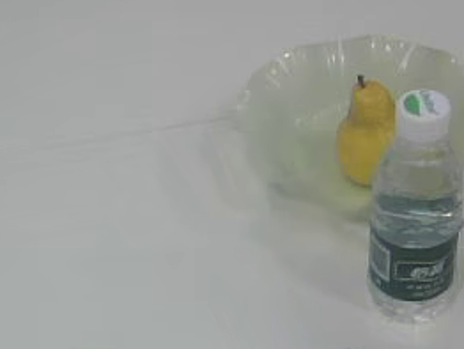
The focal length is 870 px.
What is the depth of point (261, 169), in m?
0.689
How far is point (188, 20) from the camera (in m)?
0.946
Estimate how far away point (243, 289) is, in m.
0.658
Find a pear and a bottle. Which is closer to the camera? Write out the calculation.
Pear: at (369, 128), depth ≈ 68.4 cm
Bottle: at (415, 217), depth ≈ 54.8 cm
Comparison: 54.8 < 68.4
Closer to the camera: bottle
